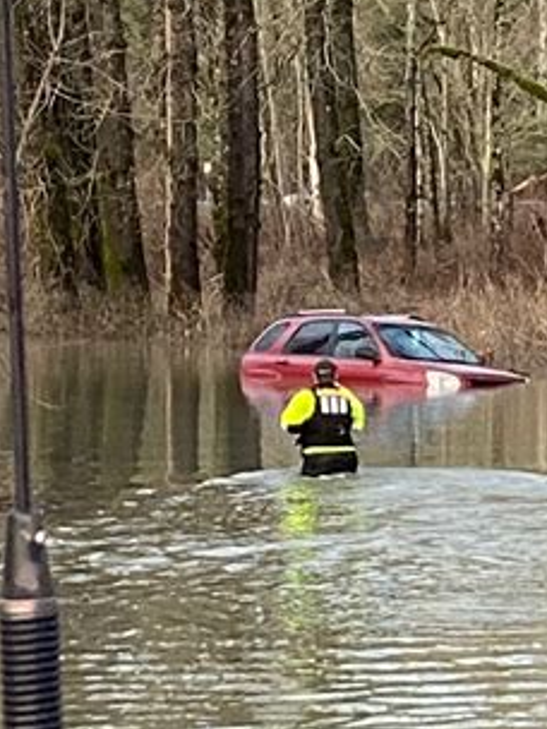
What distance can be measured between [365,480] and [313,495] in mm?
942

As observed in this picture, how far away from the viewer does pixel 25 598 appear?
12.6 feet

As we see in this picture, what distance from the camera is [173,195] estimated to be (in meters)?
51.3

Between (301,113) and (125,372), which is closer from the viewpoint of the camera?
(125,372)

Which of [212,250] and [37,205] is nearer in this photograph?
[37,205]

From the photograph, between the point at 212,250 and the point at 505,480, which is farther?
the point at 212,250

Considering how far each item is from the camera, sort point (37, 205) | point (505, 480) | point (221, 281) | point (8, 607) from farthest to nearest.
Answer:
point (221, 281) → point (37, 205) → point (505, 480) → point (8, 607)

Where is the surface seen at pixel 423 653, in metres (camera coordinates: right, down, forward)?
(0.72, 1.39, 14.19)

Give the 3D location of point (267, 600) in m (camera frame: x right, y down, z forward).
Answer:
(-0.03, 1.32, 16.56)

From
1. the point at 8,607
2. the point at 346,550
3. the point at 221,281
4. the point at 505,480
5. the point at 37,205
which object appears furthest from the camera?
the point at 221,281

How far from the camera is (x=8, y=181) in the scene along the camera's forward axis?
12.8 feet

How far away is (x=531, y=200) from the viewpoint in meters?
68.3

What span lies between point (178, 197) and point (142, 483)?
26991 mm

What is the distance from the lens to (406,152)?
63.8 meters

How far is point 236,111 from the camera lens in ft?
166

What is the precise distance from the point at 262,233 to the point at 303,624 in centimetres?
5451

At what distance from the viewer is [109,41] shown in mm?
48073

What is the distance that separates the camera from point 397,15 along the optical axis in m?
71.4

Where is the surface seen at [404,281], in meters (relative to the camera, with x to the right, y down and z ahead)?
(2.42, -1.53, 55.01)

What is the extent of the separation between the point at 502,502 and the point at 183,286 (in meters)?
29.8

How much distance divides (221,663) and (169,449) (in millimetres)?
14347

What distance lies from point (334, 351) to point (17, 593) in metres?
33.9

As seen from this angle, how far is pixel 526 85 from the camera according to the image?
40.1m
